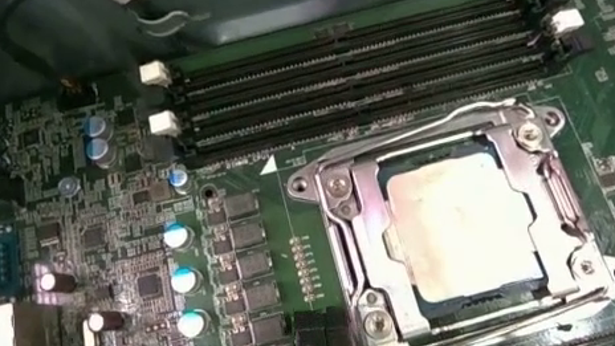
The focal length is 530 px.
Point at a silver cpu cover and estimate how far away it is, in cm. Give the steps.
Location: (455, 212)
Opposite edges: (340, 271), (575, 195)
Size in pixels = sqrt((575 - 340)^2 + (271 - 195)^2) = 247 px
True size: about 8.2 cm
Distance = focal length * true size / size in pixels = 530 * 8.2 / 247 = 17.6 cm
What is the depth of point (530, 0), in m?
0.192
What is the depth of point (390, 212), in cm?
17.5
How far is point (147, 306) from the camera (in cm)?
17.6
